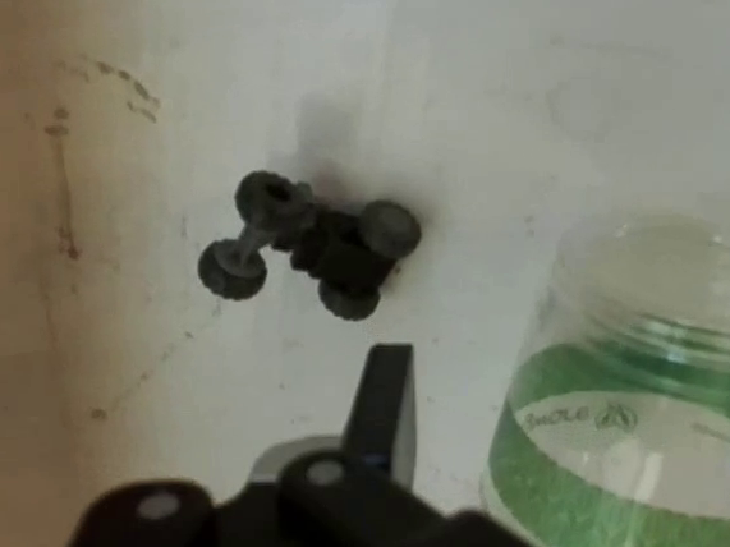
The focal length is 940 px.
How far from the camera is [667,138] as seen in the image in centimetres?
16.9

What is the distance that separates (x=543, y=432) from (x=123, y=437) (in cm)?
12.8

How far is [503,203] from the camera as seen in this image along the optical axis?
0.607 ft

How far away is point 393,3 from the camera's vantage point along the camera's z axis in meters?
0.168

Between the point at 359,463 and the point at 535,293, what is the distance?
0.279 feet

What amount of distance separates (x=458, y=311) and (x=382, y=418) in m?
0.074

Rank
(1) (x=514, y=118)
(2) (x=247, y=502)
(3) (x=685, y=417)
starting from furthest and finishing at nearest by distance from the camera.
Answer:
(1) (x=514, y=118) > (3) (x=685, y=417) > (2) (x=247, y=502)

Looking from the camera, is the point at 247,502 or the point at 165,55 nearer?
the point at 247,502

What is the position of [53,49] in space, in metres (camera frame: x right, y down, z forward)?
(-0.059, -0.043, 0.190)

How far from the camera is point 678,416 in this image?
15.3cm

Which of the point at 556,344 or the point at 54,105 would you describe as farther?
the point at 54,105

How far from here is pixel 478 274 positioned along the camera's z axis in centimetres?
19.6

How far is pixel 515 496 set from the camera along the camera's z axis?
160mm

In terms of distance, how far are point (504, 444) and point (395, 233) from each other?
0.157ft

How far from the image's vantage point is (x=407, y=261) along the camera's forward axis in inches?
7.79

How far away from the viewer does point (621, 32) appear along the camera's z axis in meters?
0.160

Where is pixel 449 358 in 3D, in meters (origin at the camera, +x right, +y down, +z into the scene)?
(0.019, 0.019, 0.210)
